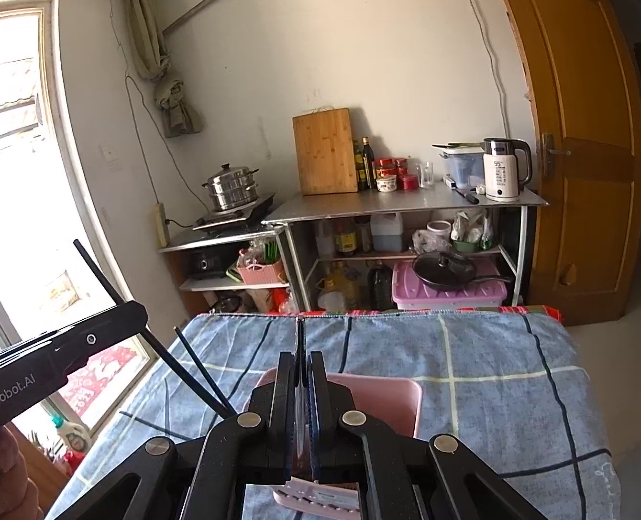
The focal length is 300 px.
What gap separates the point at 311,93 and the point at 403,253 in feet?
3.191

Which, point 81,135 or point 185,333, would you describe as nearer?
point 185,333

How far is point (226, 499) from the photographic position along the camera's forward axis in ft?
0.150

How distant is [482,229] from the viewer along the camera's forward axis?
1.327 metres

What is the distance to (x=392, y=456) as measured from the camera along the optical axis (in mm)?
60

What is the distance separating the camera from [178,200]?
1.563 m

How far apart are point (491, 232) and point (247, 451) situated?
5.116ft

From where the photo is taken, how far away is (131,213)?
1255 mm

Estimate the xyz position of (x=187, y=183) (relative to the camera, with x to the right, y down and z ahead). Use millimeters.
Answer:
(-802, -488, 1640)

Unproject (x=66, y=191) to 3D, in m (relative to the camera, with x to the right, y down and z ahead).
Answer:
(-1.202, -0.370, 0.994)

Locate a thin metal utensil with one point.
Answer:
[300, 334]

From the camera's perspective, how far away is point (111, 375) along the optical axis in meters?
1.466

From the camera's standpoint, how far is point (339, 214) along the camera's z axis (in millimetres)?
1166

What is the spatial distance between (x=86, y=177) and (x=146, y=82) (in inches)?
27.65

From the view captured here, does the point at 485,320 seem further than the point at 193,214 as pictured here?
No

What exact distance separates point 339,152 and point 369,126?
212mm

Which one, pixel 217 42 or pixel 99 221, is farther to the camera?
pixel 217 42

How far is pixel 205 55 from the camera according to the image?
136.7 centimetres
